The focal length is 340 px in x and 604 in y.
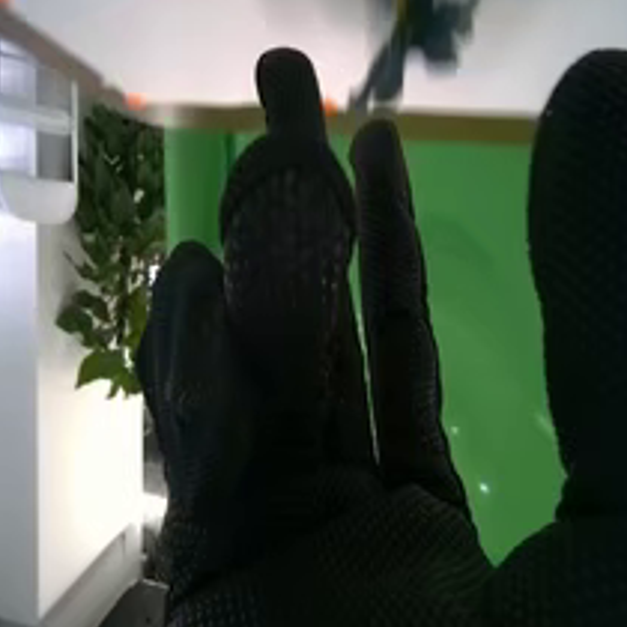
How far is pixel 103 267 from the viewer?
2.477 m

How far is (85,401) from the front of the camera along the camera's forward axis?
256.1 centimetres

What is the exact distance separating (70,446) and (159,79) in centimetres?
289.6

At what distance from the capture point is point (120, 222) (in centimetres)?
245.5

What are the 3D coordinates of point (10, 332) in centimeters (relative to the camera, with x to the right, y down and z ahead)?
(-198.4, 7.1, 220.8)

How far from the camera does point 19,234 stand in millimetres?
2176

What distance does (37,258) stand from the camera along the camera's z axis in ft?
7.166

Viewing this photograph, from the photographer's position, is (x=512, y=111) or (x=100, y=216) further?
(x=100, y=216)

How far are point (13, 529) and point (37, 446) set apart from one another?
1.195 ft

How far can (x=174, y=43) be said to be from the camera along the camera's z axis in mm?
163

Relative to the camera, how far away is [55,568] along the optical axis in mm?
2396

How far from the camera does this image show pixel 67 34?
16.5 cm

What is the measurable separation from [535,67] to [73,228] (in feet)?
9.555

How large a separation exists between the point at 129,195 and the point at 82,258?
43.7 centimetres

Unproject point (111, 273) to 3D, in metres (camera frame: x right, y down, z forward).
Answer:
(-1.492, -0.168, 2.492)

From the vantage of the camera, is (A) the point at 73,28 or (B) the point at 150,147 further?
(B) the point at 150,147

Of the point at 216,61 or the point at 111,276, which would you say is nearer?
the point at 216,61

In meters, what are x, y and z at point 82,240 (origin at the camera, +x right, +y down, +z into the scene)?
(-1.698, -0.302, 2.466)

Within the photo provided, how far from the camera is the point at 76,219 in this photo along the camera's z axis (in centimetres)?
242.9

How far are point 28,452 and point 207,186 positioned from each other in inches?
77.90

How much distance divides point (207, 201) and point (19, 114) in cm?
167.5
